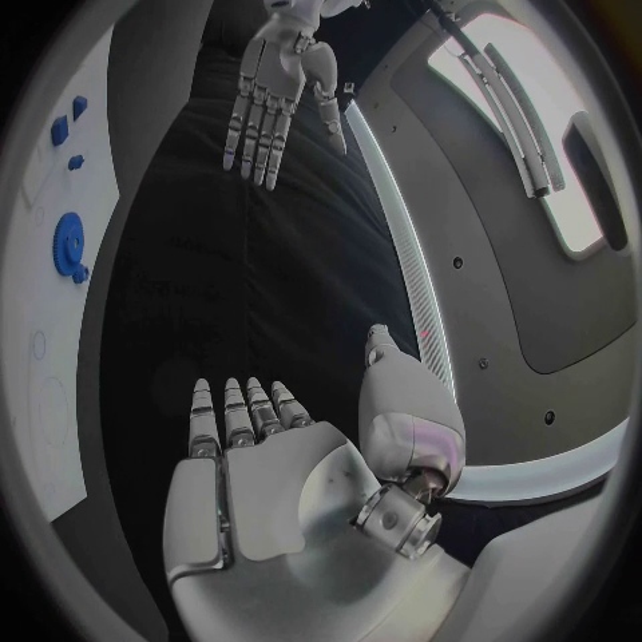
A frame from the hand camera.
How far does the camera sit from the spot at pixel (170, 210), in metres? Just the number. 0.467
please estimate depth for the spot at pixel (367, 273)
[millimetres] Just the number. 1140
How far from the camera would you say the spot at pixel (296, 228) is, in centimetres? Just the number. 84.6
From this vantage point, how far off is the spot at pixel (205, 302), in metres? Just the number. 0.510
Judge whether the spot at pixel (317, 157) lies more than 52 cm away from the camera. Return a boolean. true
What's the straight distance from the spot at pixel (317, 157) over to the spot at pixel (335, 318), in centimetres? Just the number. 107.0
